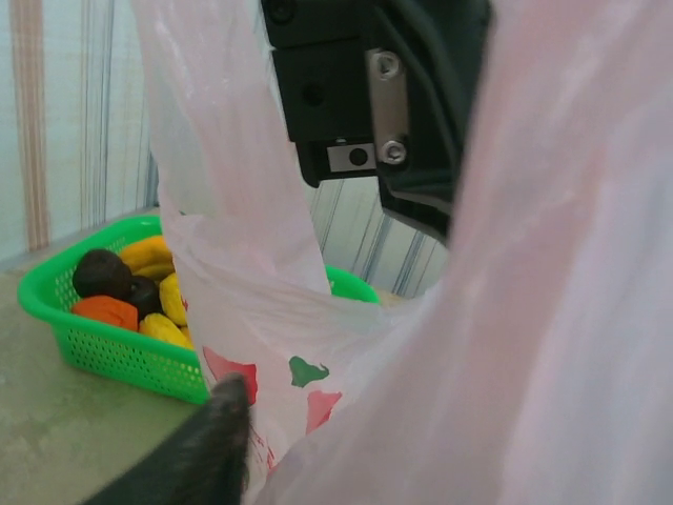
How far back from the lens is the point at (390, 75)?
around 9.7 cm
Tell me the distance between the point at (385, 279) and the point at (442, 16).
around 78.9 cm
The point at (442, 16) or the point at (318, 142), which one's closer?
the point at (442, 16)
